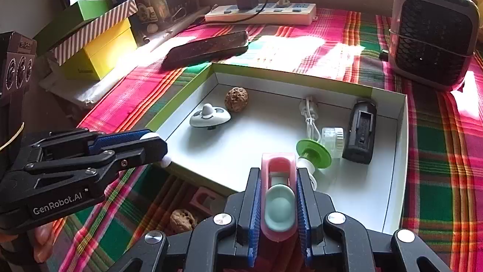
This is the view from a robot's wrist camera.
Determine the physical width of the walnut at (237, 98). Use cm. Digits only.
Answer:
2.6
